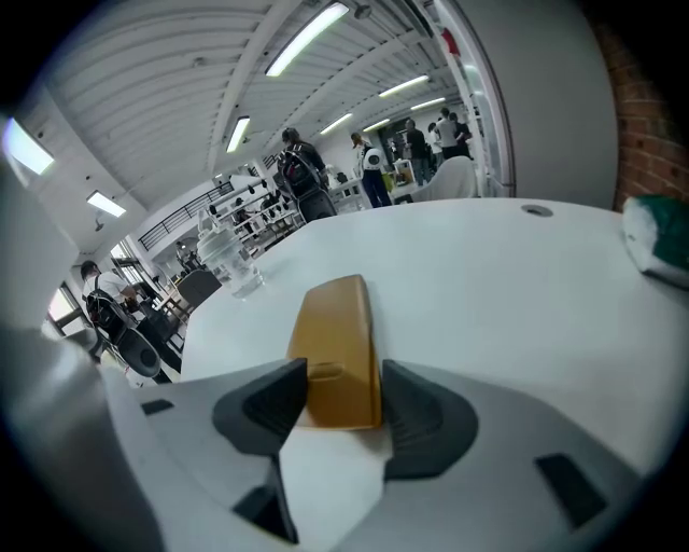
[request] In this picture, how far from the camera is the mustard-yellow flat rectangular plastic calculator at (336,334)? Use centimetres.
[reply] 11.4 cm
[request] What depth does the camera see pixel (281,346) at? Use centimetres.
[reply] 16.9 cm
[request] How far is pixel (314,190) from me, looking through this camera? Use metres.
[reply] 1.387 m
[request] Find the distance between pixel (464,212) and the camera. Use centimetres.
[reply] 25.0 cm
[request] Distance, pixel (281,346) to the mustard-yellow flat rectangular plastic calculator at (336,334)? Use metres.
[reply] 0.093 m
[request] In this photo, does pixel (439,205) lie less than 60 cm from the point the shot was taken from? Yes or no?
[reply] Yes
